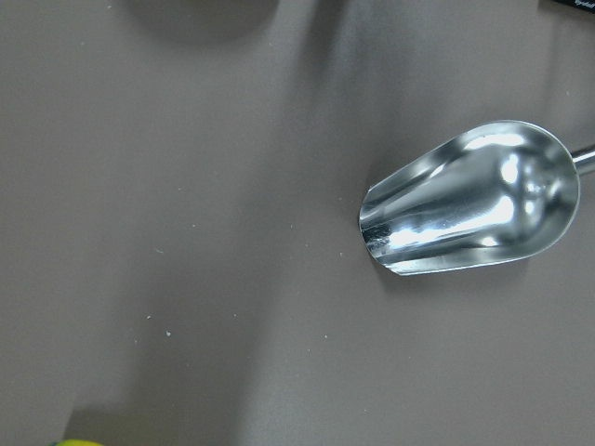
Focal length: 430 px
(1) How far does the metal scoop located at (x=469, y=200) lie from the point of view of this shot?
Solution: 31.3 centimetres
(2) depth from camera for the spot at pixel (x=225, y=254)
Solution: 33.1 centimetres
(3) The spot at pixel (x=338, y=51) is how far from the metal scoop located at (x=469, y=200)?
Solution: 15.6 centimetres
(4) How distant is the spot at pixel (x=225, y=254) from the spot at pixel (x=216, y=251)?
Solution: 0.7 centimetres
(5) If I'm looking through this camera, how far away is the spot at pixel (x=216, y=251)?
Solution: 33.1 centimetres
(6) From the camera, how far is the spot at pixel (x=371, y=410)?
Solution: 32.5 centimetres
